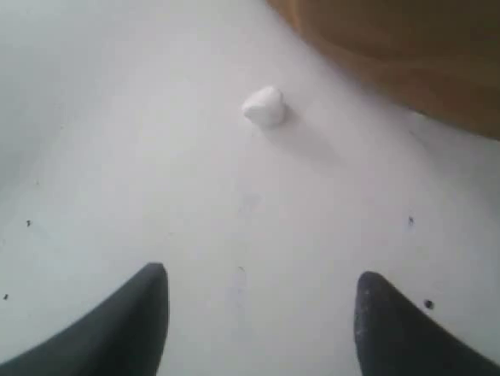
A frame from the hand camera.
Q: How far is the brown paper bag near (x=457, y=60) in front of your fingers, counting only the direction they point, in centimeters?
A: The brown paper bag near (x=457, y=60) is 9 cm ahead.
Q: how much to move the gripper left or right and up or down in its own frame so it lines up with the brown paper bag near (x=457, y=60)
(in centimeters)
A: To center the brown paper bag near (x=457, y=60) on the tool axis, the gripper moves 8 cm to the right and 6 cm up.
